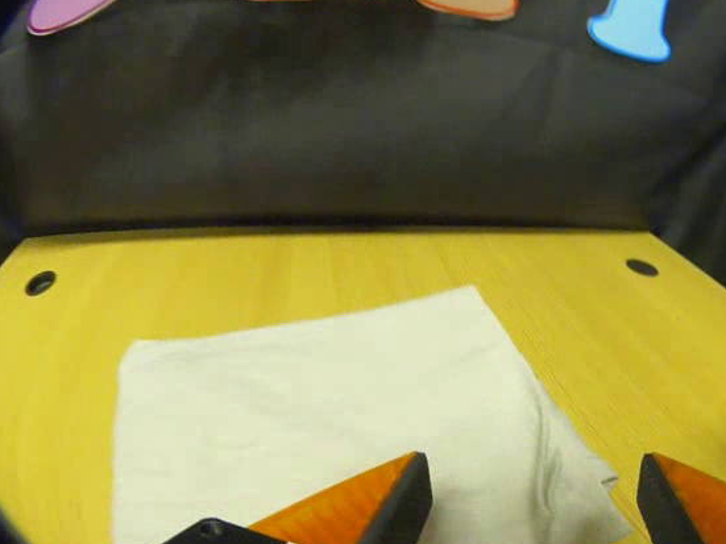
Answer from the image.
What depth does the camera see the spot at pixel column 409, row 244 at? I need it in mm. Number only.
539
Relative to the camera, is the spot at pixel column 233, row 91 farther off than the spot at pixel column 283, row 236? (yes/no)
no
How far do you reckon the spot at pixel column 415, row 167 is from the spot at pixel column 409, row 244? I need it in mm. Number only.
111
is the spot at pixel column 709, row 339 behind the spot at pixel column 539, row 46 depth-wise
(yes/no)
no
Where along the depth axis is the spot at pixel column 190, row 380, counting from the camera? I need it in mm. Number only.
318
